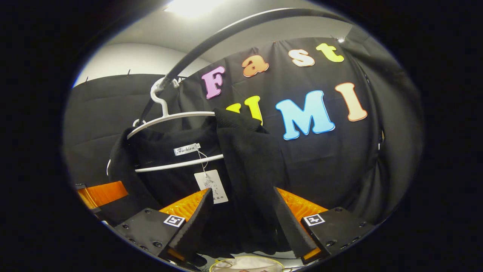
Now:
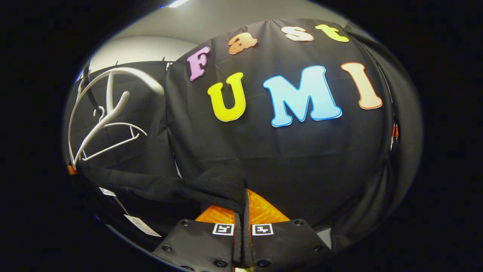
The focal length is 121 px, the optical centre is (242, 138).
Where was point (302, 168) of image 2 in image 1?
[309, 169]
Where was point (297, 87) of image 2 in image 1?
[302, 109]
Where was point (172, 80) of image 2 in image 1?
[186, 96]
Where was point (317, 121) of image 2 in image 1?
[317, 134]
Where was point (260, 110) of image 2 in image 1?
[274, 127]
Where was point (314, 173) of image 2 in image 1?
[318, 172]
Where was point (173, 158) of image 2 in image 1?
hidden
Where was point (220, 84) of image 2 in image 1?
[238, 104]
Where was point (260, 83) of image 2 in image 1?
[273, 105]
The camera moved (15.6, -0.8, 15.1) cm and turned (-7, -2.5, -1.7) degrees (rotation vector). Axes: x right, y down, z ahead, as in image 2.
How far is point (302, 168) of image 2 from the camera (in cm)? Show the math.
In image 1: (309, 169)
Lens distortion: too large to triangulate
Estimated depth ≈ 50.4 cm
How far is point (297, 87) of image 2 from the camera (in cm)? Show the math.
In image 1: (302, 109)
Lens distortion: too large to triangulate
Estimated depth ≈ 47.8 cm
